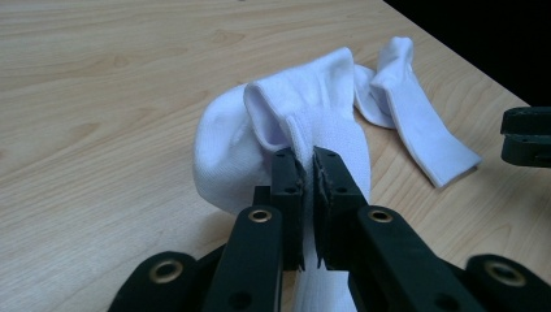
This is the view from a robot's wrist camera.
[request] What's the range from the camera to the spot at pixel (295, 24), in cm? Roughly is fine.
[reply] 34 cm
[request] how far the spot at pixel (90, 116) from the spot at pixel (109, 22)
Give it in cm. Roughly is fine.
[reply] 12 cm
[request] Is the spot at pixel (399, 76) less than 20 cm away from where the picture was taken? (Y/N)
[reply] N
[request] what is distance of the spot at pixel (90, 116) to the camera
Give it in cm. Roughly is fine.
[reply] 19 cm
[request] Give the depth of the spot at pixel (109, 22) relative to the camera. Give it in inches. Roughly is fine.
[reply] 10 in
